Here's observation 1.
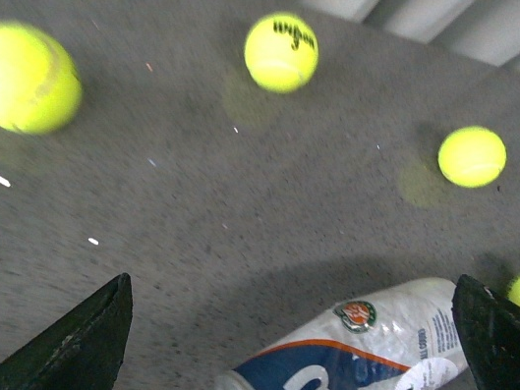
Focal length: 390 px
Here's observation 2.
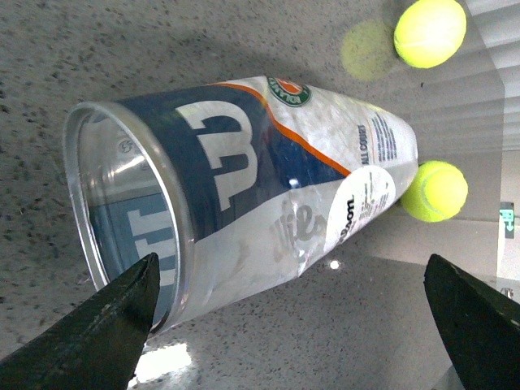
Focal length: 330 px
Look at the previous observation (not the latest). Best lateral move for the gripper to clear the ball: right.
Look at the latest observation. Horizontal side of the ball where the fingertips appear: left
